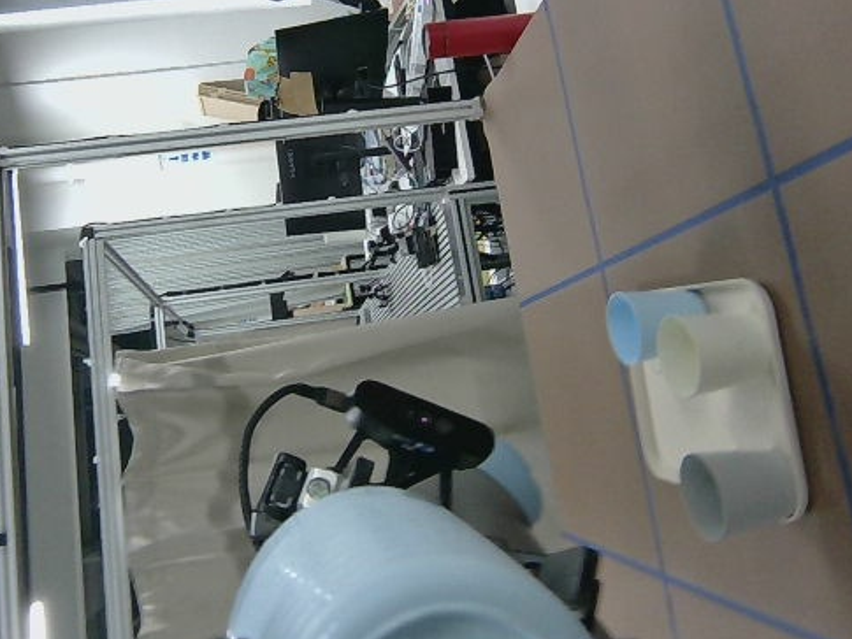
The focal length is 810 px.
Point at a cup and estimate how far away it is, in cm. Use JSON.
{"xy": [733, 490], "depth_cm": 70.5}
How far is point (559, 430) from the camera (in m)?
1.354
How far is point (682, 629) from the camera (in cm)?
99.0
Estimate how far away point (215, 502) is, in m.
1.937
